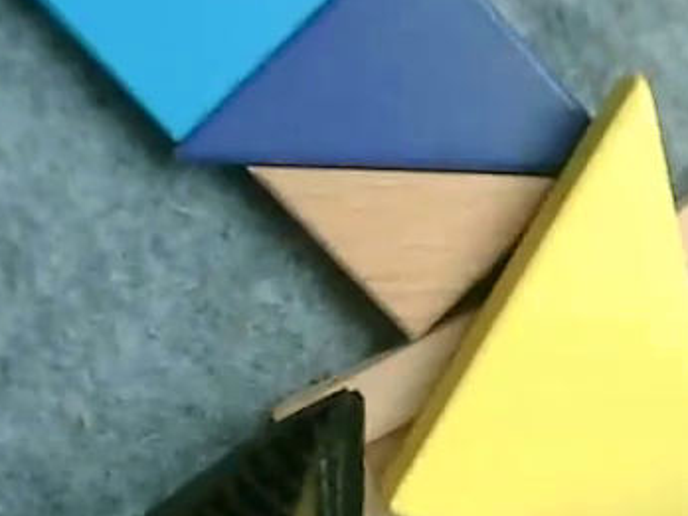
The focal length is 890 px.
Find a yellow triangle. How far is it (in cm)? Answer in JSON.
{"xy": [562, 451], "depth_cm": 12.2}
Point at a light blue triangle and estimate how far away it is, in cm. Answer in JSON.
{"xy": [180, 30], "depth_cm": 12.2}
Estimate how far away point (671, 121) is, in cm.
13.8
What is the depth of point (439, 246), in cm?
12.8
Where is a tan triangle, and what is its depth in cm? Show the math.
Location: (418, 238)
Edge pixels: (395, 318), (400, 170)
Span in the image = √((400 - 395)² + (318 - 170)²) = 148 px
Real span ≈ 2.1 cm
Depth = focal length × real span / span in the image = 890 × 2.1 / 148 = 12.6 cm
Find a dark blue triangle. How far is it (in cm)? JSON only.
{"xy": [408, 76], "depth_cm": 12.5}
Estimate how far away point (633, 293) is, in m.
0.119
